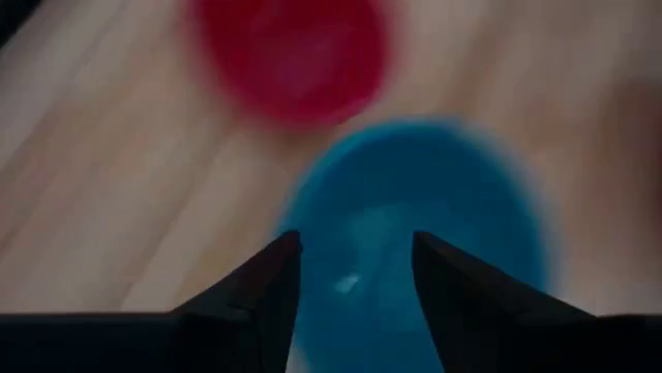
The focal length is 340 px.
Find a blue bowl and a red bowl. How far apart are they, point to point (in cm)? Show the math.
Blue bowl: pixel (408, 179), depth ≈ 21.5 cm
Red bowl: pixel (295, 51), depth ≈ 23.0 cm
Gap across the image ≈ 11.6 cm
Depth gap = 23.0 - 21.5 = 1.5 cm
Straight-line distance = sqrt(gap across the image^2 + depth gap^2) = sqrt(11.6^2 + 1.5^2) = 11.7 cm
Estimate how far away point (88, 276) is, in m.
0.20
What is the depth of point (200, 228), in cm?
21.5
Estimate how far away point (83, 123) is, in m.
0.21
